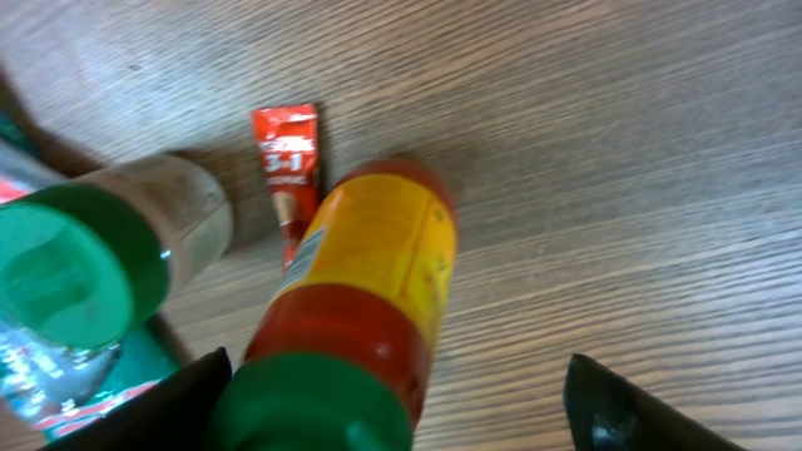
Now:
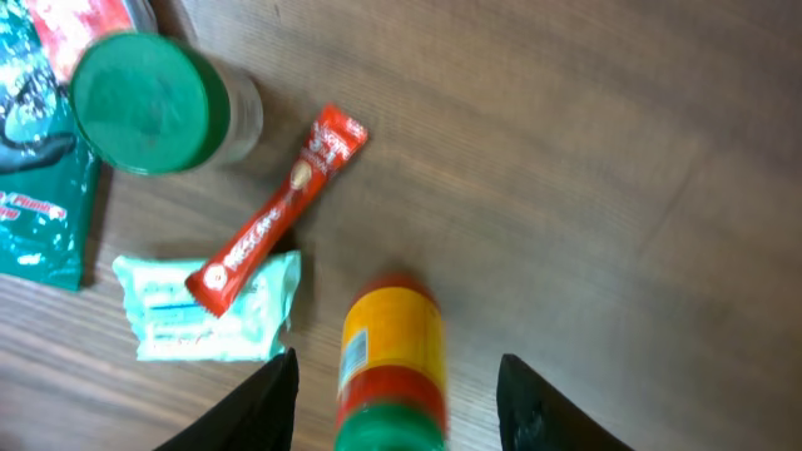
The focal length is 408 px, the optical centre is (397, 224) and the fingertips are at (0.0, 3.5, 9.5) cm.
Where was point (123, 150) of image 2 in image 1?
[85, 332]
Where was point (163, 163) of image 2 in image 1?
[119, 318]
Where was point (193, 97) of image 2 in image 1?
[79, 245]
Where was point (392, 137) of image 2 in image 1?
[343, 85]
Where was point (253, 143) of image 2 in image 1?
[225, 209]
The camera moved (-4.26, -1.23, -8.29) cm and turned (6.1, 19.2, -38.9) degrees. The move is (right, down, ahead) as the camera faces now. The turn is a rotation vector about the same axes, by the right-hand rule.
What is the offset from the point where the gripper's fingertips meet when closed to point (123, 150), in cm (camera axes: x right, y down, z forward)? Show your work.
Same point in image 1: (85, 332)
Lens distortion: small
With the camera's turn undone = (85, 332) rotated by (-6.1, -19.2, 38.9) degrees = (-233, 50)
Shift in x = -233 - 123 = -356 px
Pixels from centre = -233 - 397 = -630 px
Depth = (focal length · move right - pixels from centre · move ahead) / shift = (408 · (-4.26) - (-630) · (-8.29)) / (-356) = (-1738.08 - 5222.7) / (-356) = -6960.78 / (-356) = 19.6 cm
Right of the camera = (x - centre x) · depth / focal length = (123 - 397) · 19.6 / 408 = -13.2 cm
Down from the camera = (y - centre y) · depth / focal length = (150 - 224) · 19.6 / 408 = -3.6 cm
From the fingertips = (right, down, depth) - fingertips = (-13.2, -3.6, 19.6) - (0.0, 3.5, 9.5) = (-13.2, -7.1, 10.1) cm
Between the fingers? no
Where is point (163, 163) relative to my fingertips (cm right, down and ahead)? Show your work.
Same point in image 1: (119, 318)
Lens distortion: small
With the camera's turn undone = (119, 318) rotated by (-6.1, -19.2, 38.9) degrees = (-160, 73)
Shift in x = -160 - 163 = -323 px
Pixels from centre = -160 - 397 = -557 px
Depth = (focal length · move right - pixels from centre · move ahead) / shift = (408 · (-4.26) - (-557) · (-8.29)) / (-323) = (-1738.08 - 4617.53) / (-323) = -6355.61 / (-323) = 19.7 cm
Right of the camera = (x - centre x) · depth / focal length = (163 - 397) · 19.7 / 408 = -11.3 cm
Down from the camera = (y - centre y) · depth / focal length = (163 - 224) · 19.7 / 408 = -2.9 cm
From the fingertips = (right, down, depth) - fingertips = (-11.3, -2.9, 19.7) - (0.0, 3.5, 9.5) = (-11.3, -6.4, 10.2) cm
Between the fingers? no
